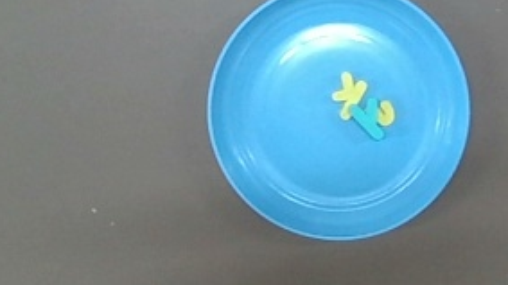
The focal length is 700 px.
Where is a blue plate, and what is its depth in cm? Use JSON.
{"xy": [336, 99], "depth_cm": 54.1}
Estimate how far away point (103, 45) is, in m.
0.544
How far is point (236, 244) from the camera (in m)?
0.561
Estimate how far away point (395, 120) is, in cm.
54.5
